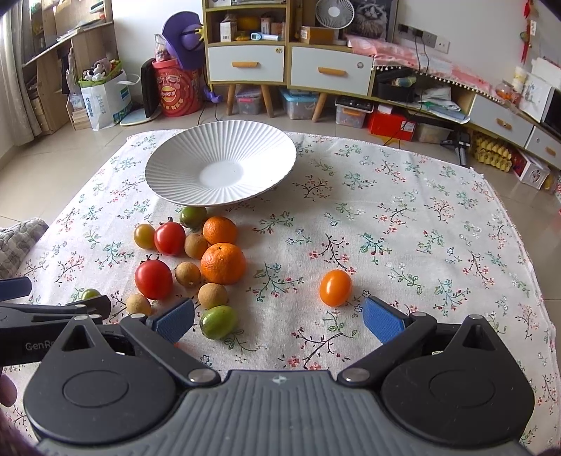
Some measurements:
Operator: What is the distance between the camera and the spot at pixel x=272, y=78, in metres? Answer in JSON.
Robot: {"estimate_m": 1.016}
Operator: Estimate how far from the lens the spot at pixel x=440, y=58 is. I need it in metres. Answer in JSON.
Robot: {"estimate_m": 0.897}
Operator: Quick one: depth of the spot at pixel x=139, y=214, in metres? Answer in JSON.
Robot: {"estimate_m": 0.313}
Operator: I'm trying to tell which is farther from the camera, the spot at pixel x=234, y=352 or the spot at pixel x=109, y=203. Answer in JSON.
Robot: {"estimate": "spot at pixel x=109, y=203"}
Operator: Quick one: depth of the spot at pixel x=458, y=129, in metres? Answer in JSON.
Robot: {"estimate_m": 0.994}
Operator: What's the distance to the spot at pixel x=309, y=189 from the camera position, in metres? Answer in JSON.
Robot: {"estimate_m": 0.341}
